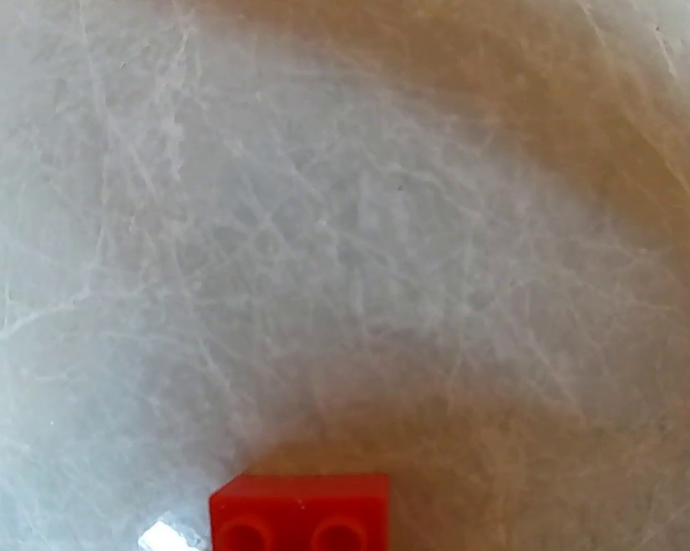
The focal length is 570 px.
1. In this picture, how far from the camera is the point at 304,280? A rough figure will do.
12 cm
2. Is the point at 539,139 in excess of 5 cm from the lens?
Yes
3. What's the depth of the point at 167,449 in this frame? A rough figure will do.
11 cm
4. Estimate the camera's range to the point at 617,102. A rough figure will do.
12 cm
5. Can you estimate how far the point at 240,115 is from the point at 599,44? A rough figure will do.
9 cm
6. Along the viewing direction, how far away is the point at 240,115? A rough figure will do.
12 cm
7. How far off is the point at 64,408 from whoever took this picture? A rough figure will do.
12 cm
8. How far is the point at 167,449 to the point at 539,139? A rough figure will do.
11 cm
